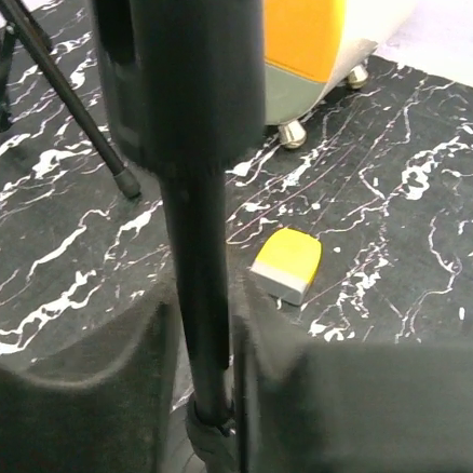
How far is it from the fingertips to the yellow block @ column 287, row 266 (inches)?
I estimate 8.1 in.
